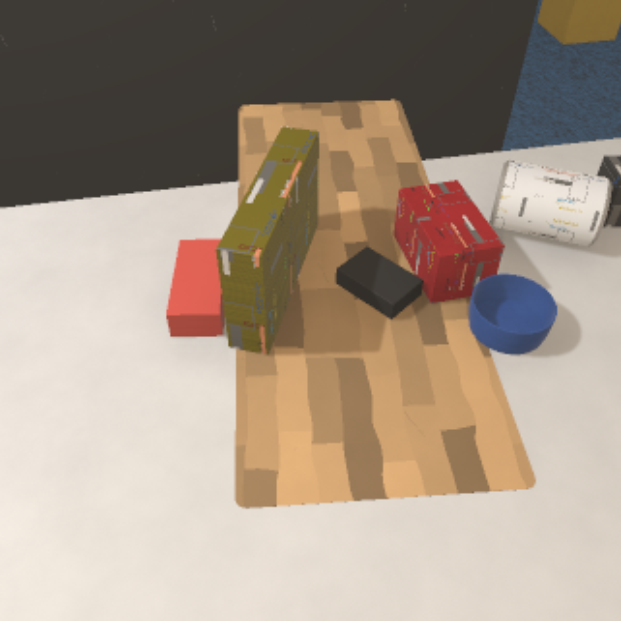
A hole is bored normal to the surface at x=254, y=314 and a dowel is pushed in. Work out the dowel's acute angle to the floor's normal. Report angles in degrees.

90°

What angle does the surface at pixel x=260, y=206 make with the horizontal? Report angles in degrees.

0°

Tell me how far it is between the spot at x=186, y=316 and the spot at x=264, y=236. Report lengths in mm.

120 mm

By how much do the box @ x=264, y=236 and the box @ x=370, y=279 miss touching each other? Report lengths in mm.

39 mm

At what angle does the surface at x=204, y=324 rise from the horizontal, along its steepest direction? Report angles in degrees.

89°

